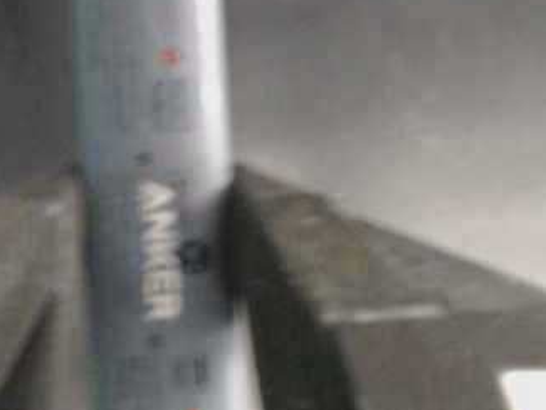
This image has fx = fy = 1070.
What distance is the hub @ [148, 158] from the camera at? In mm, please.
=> Roughly 153 millimetres.
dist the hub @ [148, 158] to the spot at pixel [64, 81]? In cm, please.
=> Roughly 7.7 centimetres.
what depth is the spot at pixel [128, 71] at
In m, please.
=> Roughly 0.152 metres.
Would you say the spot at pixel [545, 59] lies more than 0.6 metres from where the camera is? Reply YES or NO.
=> NO.
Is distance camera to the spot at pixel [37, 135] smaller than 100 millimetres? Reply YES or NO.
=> NO.
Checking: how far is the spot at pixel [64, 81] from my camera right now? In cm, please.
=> Roughly 22.3 centimetres.
